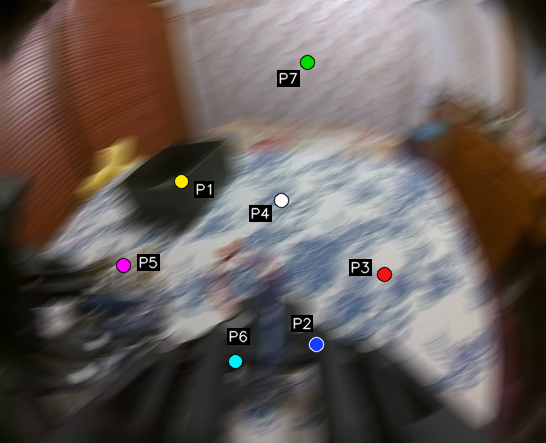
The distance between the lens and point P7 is 57 inches.
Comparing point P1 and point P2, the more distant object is point P1.
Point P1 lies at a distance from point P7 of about 79 inches.
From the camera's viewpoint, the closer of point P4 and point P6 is point P6.
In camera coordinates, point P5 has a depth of 7 inches.
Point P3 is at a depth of 6 inches.
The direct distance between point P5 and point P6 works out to 8 inches.
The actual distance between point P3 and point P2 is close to 5 inches.
